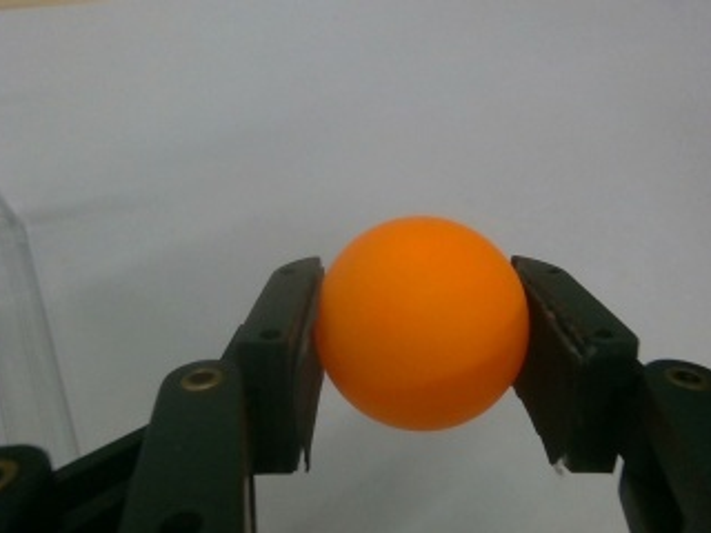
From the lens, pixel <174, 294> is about 18 centimetres away.
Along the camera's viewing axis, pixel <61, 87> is 22 centimetres out.
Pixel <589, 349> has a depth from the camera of 6 centimetres.
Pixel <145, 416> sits 16 centimetres from the camera.
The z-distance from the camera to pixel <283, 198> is 22 centimetres.
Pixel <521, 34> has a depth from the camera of 32 centimetres.
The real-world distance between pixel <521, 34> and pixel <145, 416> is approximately 31 centimetres.
